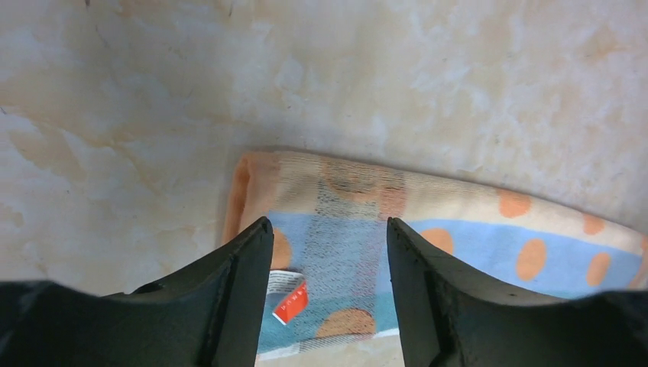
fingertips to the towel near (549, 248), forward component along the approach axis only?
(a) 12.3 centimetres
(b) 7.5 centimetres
b
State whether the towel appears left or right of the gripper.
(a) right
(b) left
a
